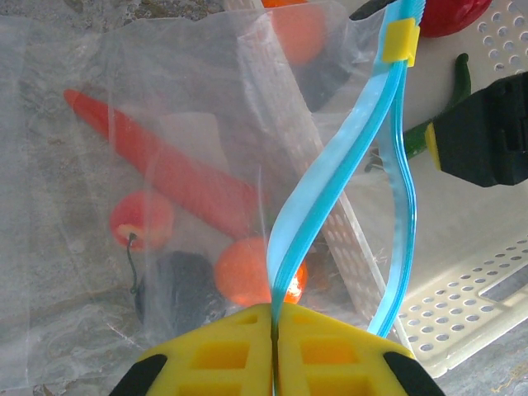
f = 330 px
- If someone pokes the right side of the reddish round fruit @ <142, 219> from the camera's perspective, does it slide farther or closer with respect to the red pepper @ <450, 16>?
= farther
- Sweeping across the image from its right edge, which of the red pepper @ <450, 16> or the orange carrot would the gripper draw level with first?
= the red pepper
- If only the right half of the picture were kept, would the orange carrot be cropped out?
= yes
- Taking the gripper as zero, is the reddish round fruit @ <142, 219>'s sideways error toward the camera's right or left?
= left
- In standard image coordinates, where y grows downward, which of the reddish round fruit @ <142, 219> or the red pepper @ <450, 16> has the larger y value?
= the reddish round fruit
